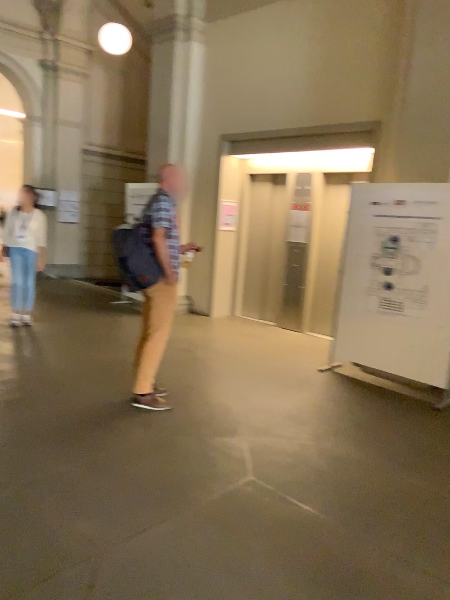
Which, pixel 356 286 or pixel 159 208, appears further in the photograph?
pixel 356 286

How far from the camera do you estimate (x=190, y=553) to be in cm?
222

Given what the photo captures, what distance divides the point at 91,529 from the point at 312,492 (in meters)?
1.21

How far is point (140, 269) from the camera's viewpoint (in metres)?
3.59

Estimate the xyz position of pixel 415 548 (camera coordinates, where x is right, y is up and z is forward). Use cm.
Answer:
(90, -119, 237)

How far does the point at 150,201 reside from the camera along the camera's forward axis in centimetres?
369

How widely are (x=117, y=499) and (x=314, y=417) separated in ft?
5.94

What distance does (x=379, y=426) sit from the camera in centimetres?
380

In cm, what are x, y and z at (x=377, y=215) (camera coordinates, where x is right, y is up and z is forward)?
(148, 81, 484)

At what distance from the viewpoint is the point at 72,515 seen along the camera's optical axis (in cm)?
242

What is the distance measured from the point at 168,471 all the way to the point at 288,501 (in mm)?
715

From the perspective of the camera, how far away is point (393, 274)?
15.4 feet

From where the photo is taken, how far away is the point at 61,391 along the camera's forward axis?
401 centimetres

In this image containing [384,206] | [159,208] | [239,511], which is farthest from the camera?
[384,206]

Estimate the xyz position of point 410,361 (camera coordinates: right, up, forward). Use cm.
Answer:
(172, -59, 464)

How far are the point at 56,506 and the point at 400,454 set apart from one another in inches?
87.0

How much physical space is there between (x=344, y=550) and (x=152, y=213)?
2.48 m

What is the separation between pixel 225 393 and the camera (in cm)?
427

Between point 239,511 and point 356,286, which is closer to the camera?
point 239,511

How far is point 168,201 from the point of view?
3.73m

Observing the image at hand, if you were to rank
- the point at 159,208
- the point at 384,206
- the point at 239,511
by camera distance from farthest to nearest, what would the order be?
the point at 384,206, the point at 159,208, the point at 239,511

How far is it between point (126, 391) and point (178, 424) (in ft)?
2.50

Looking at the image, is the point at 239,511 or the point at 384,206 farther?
the point at 384,206
